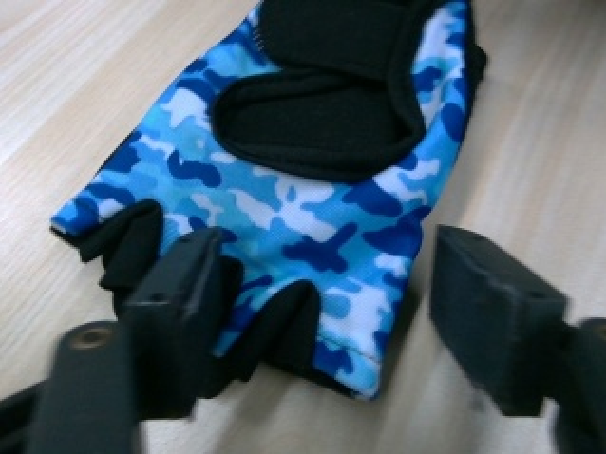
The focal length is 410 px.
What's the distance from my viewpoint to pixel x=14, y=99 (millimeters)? 148 millimeters.
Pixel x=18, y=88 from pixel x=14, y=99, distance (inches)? 0.2 inches.
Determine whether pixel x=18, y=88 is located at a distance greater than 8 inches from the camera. No.
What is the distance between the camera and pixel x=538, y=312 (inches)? 2.6 inches.
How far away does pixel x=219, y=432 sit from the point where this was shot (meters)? 0.100 meters.
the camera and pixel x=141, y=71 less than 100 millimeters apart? No.
